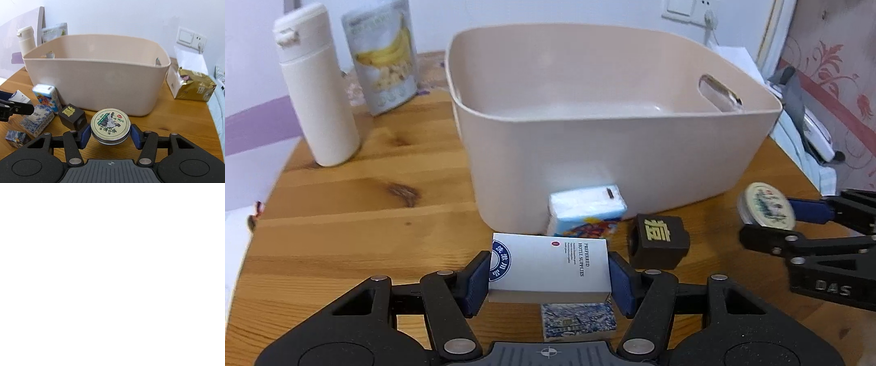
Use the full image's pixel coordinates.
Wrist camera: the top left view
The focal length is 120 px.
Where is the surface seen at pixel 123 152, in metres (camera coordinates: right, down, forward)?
(0.019, 0.098, 0.173)

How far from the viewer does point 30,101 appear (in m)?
0.166

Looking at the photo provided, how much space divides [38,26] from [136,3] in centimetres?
57.7

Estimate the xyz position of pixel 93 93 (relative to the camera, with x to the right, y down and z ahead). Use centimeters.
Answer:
(-3.2, 0.3, 19.7)

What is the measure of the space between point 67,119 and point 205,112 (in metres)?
0.340

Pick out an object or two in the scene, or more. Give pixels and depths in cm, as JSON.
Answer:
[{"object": "table", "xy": [167, 130], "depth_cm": 20.8}]

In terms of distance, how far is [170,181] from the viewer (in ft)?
0.122

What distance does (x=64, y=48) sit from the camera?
0.346 metres

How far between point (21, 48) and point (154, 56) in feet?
1.500

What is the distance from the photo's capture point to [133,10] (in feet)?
1.557

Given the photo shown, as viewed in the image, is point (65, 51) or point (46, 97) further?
point (65, 51)

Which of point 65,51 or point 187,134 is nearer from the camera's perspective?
point 187,134

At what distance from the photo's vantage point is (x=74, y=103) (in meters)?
0.225

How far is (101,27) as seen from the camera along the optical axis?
0.565 meters

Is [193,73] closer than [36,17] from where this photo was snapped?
Yes

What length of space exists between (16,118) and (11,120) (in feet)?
0.049

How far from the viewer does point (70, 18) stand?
0.557 m

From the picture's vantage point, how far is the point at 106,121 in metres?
0.136
